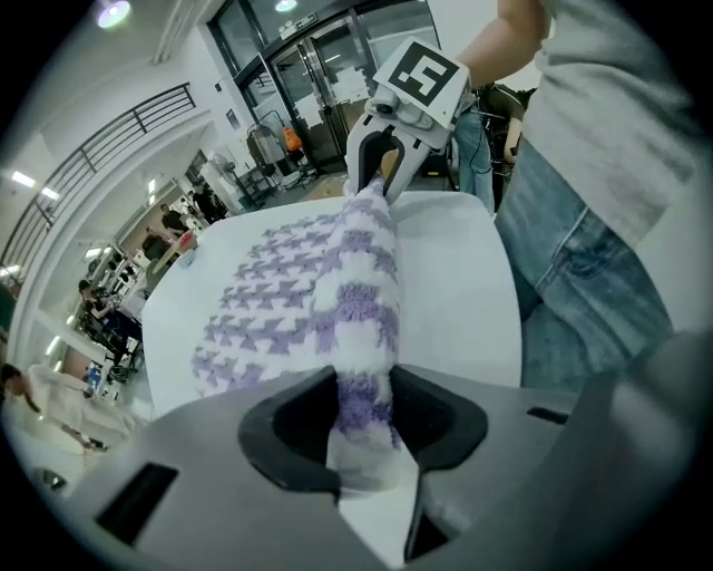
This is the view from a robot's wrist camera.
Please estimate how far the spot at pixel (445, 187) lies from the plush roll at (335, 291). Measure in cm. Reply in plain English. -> roughly 230.6 cm
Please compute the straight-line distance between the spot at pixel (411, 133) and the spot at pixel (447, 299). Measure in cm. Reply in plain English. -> 18.9 cm
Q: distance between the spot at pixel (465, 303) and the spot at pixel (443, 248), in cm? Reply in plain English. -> 8.1 cm
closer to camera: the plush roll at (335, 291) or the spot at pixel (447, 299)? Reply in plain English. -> The plush roll at (335, 291) is in front.
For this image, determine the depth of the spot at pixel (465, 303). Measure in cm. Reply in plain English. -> That's 14.8 cm.
